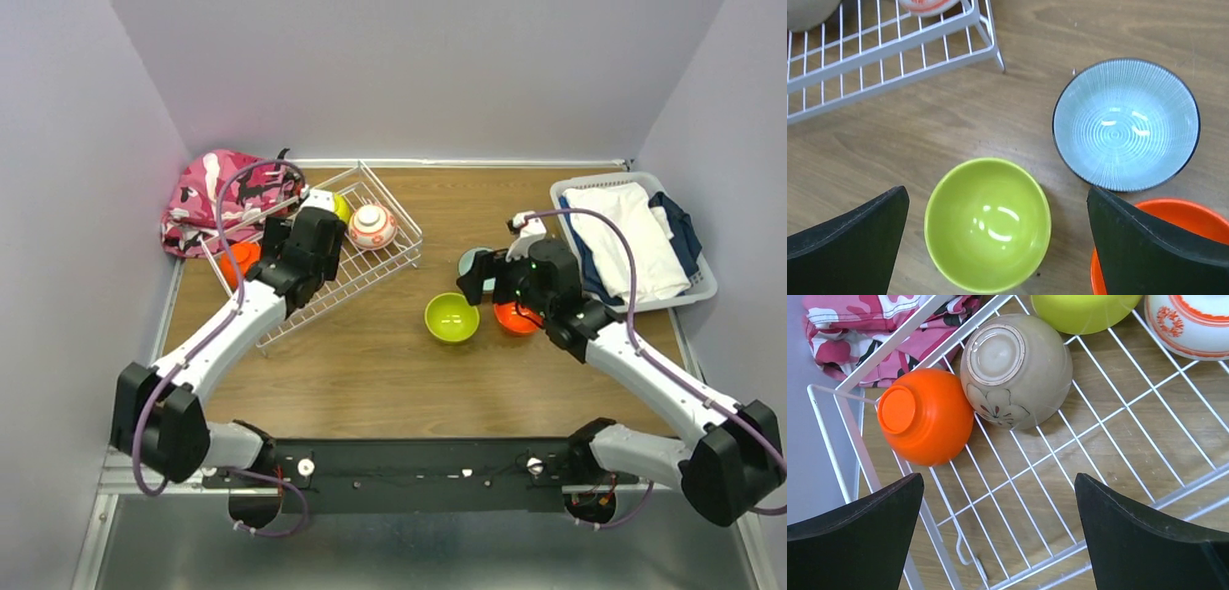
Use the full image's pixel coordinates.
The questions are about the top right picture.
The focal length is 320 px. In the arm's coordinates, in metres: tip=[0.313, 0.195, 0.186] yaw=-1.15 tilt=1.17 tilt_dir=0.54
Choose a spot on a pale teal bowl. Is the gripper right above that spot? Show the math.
Pale teal bowl: at (1126, 123)
Where the gripper would land: (1041, 216)
Error right in the picture ≈ 0.079 m
Error up in the picture ≈ 0.085 m
Picture right, in the arm's axes = (cos(yaw), sin(yaw)) = (cos(-1.15), sin(-1.15)) = (0.408, -0.913)
Picture up, in the arm's axes = (-sin(yaw), cos(yaw)) = (0.913, 0.408)
Move = error right × picture right + error up × picture up = 0.079 × (0.408, -0.913) + 0.085 × (0.913, 0.408) = (0.110, -0.037) m
New position = tip + move = (0.313, 0.195) + (0.110, -0.037) = (0.423, 0.158) m
Distance to move = √(0.110² + (-0.037)²) = 0.116 m
Lined up (within 0.02 m)? 0.116 ≥ 0.02, so no
